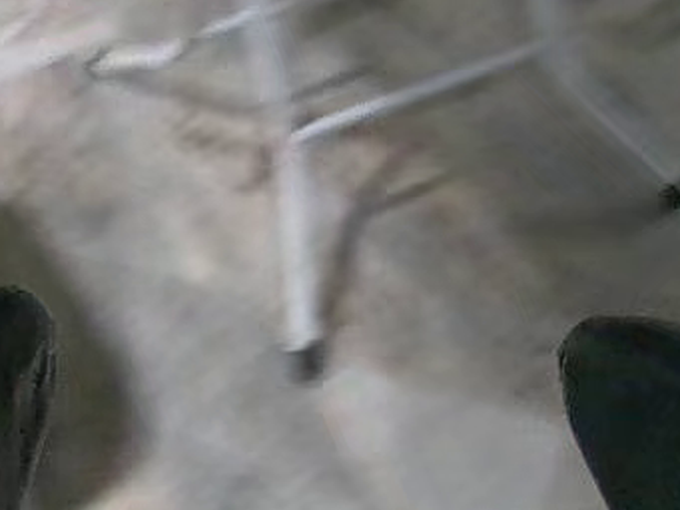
Prompt: Depth-wise, how much farther is point <340, 194> than the white table leg seen at <294, 206>? Give it in inches.
Response: It's 5.5 inches deeper.

Prompt: Can you tell me whether point <475, 138> or point <146, 405> is closer to the camera?
Response: Point <146, 405> is closest.

Prompt: Estimate the distance from the camera to point <443, 174>. Give it in inches.
Response: Approximately 39.6 inches.

Prompt: Could you figure out which of point <353, 491> and point <603, 359> is farther away?
Response: Point <353, 491> lies farther out.

Prompt: Camera distance of point <2, 473>? Give it in inches.
Response: Looks like 3.0 inches.

